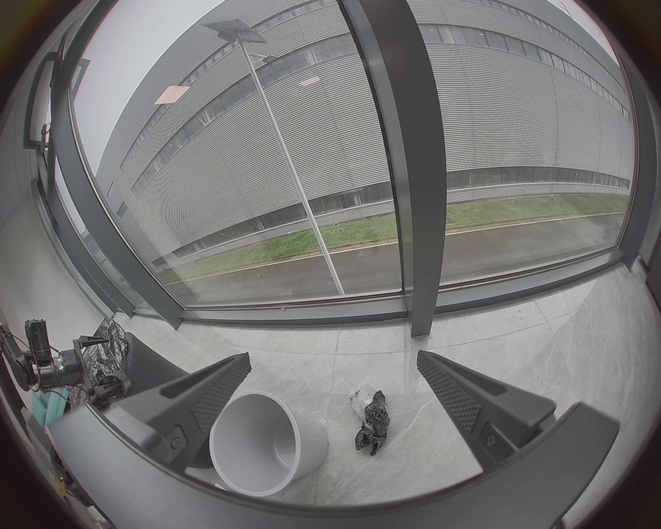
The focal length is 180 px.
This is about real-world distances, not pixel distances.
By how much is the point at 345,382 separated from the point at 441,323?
378 millimetres

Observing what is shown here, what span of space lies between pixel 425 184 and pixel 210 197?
1.945ft

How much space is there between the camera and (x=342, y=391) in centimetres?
48.4

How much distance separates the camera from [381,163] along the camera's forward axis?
375 mm

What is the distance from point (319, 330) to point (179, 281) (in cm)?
85.8

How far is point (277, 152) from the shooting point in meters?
0.386

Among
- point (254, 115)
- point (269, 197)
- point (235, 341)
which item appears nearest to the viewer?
point (254, 115)

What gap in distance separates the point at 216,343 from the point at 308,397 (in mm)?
585

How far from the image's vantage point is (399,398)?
1.365 ft

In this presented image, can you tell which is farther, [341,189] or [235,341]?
[235,341]

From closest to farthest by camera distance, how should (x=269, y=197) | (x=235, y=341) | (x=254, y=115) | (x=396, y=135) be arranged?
(x=396, y=135)
(x=254, y=115)
(x=269, y=197)
(x=235, y=341)

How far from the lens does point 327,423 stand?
0.419 metres

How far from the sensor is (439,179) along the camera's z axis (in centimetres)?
23.5

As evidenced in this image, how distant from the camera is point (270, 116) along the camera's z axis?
0.330 m

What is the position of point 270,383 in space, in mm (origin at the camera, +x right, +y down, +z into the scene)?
(-220, 430, 561)

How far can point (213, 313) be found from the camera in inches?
34.91

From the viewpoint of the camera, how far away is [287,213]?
49.7 centimetres

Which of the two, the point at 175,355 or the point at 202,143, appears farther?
the point at 175,355

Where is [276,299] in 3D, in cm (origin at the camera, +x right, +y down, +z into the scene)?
(-24.0, 15.1, 77.3)

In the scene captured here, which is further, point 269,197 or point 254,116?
point 269,197

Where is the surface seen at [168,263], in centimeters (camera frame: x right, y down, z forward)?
(-86.7, -1.0, 75.1)

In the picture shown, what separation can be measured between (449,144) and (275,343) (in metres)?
0.876

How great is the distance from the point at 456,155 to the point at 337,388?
73.5 cm
